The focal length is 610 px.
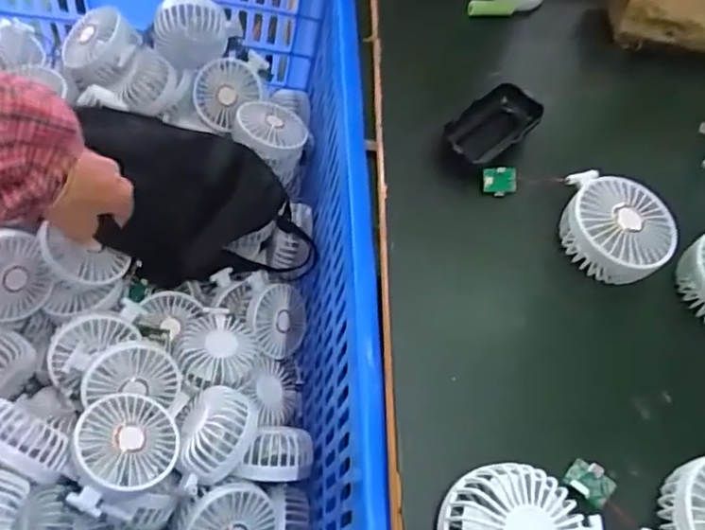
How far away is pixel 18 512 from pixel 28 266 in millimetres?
239

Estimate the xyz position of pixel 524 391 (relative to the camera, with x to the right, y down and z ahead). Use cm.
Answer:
(13.8, 10.1, 48.5)

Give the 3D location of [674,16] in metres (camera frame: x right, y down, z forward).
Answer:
(0.327, -0.252, 0.618)

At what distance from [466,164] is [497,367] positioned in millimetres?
173

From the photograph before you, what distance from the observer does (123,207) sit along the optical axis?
0.504 metres

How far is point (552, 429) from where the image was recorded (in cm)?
46.8

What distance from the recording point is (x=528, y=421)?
0.477m

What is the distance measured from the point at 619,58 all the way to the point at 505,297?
31.1cm

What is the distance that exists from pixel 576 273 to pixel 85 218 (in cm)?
40.1

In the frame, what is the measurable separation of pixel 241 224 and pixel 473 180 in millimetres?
273

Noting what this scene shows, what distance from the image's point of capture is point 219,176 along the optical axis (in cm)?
65.1

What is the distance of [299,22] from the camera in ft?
2.451

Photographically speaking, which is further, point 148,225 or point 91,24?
point 91,24

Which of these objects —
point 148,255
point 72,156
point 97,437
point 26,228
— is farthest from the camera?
point 148,255

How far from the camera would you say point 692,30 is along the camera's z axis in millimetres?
623

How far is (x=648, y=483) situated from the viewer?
432 mm

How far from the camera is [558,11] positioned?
0.664 metres

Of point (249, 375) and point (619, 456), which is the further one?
point (249, 375)

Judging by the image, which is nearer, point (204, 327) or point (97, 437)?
point (97, 437)

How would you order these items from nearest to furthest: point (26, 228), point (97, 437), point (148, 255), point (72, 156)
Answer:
point (72, 156)
point (97, 437)
point (26, 228)
point (148, 255)

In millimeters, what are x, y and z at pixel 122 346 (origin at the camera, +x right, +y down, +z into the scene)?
(-214, 76, 564)

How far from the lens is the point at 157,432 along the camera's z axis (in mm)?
550

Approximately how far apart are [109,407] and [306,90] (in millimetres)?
491
